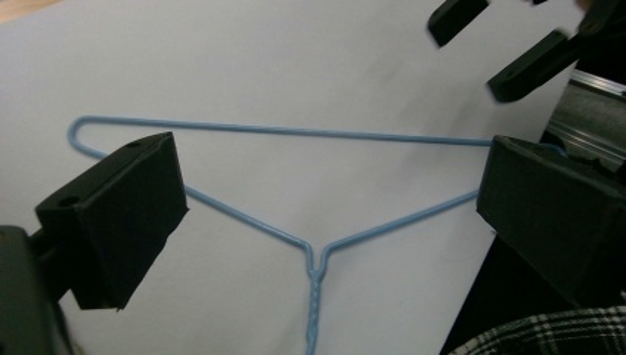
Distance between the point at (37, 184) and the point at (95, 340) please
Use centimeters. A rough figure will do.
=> about 13 cm
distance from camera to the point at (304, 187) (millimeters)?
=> about 232 mm
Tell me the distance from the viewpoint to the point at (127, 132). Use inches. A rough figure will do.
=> about 10 in
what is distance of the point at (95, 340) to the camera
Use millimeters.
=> about 168 mm
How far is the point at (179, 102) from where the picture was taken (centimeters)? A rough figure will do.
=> about 28 cm
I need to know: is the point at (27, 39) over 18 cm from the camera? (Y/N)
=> Y
